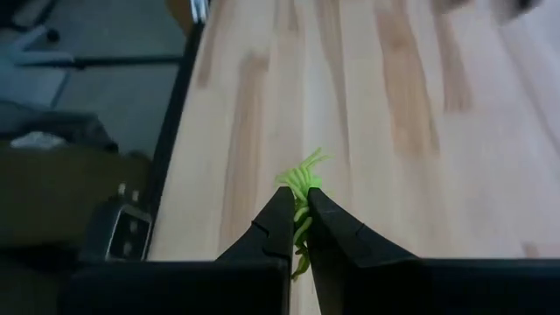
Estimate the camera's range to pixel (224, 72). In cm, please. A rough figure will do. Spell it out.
thirty-five centimetres
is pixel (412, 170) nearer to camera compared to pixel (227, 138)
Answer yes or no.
yes
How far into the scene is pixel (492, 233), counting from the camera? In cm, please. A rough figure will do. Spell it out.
twenty-three centimetres
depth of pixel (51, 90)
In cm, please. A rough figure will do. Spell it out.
fifty-nine centimetres
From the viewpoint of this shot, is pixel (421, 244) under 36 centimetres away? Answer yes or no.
yes
